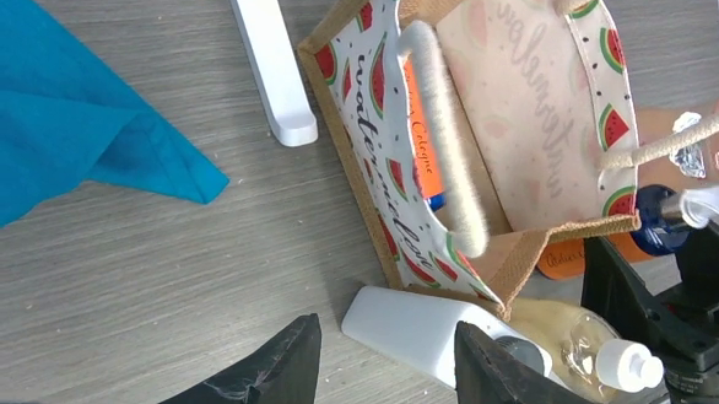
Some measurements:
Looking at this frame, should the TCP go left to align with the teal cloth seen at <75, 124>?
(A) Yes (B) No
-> (A)
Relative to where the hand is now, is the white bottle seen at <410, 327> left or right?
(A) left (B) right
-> (B)
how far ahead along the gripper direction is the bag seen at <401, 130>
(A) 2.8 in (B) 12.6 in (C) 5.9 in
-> (C)
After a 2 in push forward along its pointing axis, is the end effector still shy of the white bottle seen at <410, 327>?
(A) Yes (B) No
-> (A)
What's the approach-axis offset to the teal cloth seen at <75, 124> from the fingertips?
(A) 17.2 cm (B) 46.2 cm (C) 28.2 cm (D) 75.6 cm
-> (A)
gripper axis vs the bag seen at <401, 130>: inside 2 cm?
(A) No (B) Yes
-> (A)
